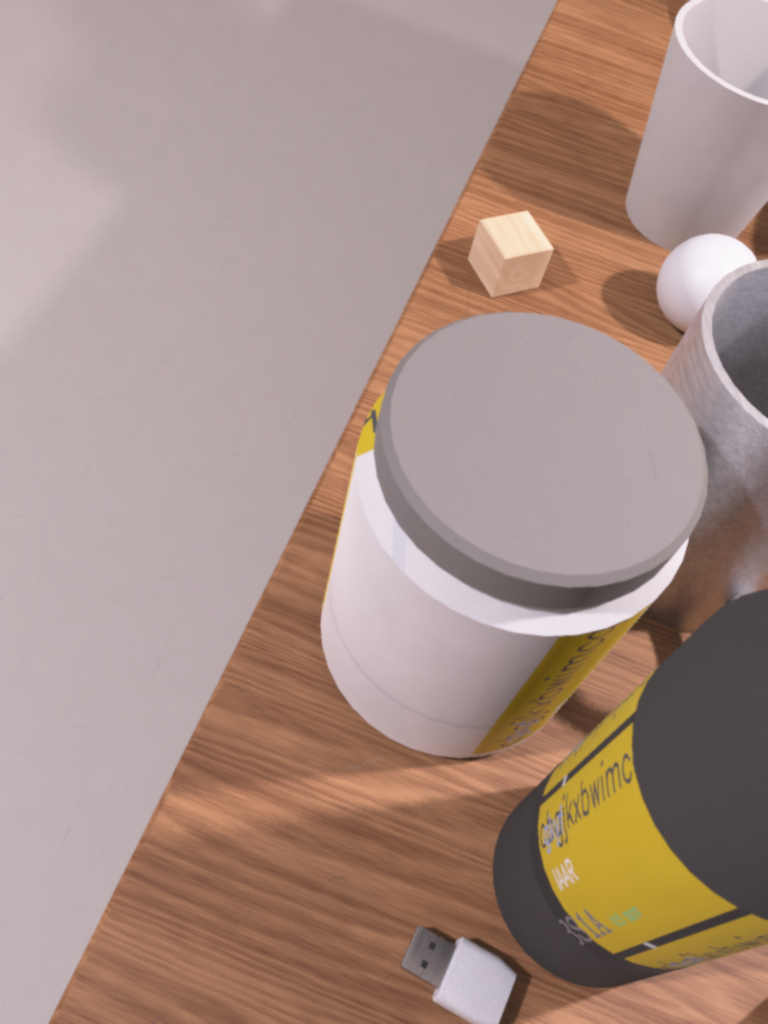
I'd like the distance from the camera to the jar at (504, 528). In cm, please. 21.1 cm
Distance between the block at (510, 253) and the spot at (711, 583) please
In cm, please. 16.6 cm
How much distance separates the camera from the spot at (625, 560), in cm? 21.1 cm
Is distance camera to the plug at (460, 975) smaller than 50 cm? Yes
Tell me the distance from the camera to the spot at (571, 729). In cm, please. 31.6 cm
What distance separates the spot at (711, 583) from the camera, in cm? 31.4 cm
